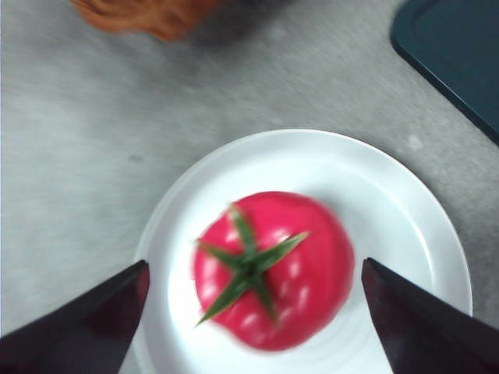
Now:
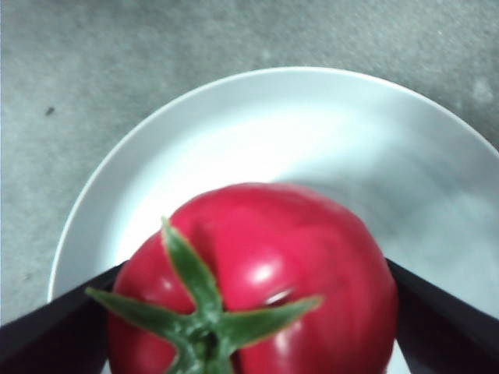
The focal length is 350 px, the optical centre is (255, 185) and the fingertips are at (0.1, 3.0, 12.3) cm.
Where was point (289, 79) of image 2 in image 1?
[292, 136]
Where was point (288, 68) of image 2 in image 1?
[290, 129]
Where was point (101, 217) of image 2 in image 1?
[170, 223]
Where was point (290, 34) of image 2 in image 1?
[292, 109]
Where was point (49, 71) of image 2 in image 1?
[136, 132]
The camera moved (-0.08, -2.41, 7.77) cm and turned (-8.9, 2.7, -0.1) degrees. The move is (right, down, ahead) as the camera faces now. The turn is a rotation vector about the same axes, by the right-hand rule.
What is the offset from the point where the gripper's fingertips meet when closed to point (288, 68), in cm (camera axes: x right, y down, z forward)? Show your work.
Match in image 1: (290, 129)
Lens distortion: small
With the camera's turn undone = (290, 129) rotated by (8.9, -2.7, 0.1) degrees = (275, 72)
Disparity in x = 275 - 288 = -13 px
Pixels from centre = 275 - 255 = 20 px
Depth = (focal length * move right - pixels from centre * move ahead) / disparity = (350 * (-0.08) - 20 * 7.77) / (-13) = (-28 - 155.4) / (-13) = -183.4 / (-13) = 14.1 cm
Right of the camera = (x - centre x) * depth / focal length = (288 - 255) * 14.1 / 350 = 1.3 cm
Down from the camera = (y - centre y) * depth / focal length = (68 - 185) * 14.1 / 350 = -4.7 cm
From the fingertips = (right, down, depth) - fingertips = (1.3, -4.7, 14.1) - (0.1, 3.0, 12.3) = (1.2, -7.7, 1.8) cm
Between the fingers? no
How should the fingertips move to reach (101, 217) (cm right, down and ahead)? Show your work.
Match in image 1: (170, 223)
Lens distortion: small
With the camera's turn undone = (170, 223) rotated by (8.9, -2.7, 0.1) degrees = (153, 168)
Disparity in x = 153 - 101 = 52 px
Pixels from centre = 153 - 255 = -102 px
Depth = (focal length * move right - pixels from centre * move ahead) / disparity = (350 * (-0.08) - (-102) * 7.77) / 52 = (-28 - (-792.54)) / 52 = 764.54 / 52 = 14.7 cm
Right of the camera = (x - centre x) * depth / focal length = (101 - 255) * 14.7 / 350 = -6.5 cm
Down from the camera = (y - centre y) * depth / focal length = (217 - 185) * 14.7 / 350 = 1.3 cm
From the fingertips = (right, down, depth) - fingertips = (-6.5, 1.3, 14.7) - (0.1, 3.0, 12.3) = (-6.6, -1.7, 2.4) cm
Between the fingers? no
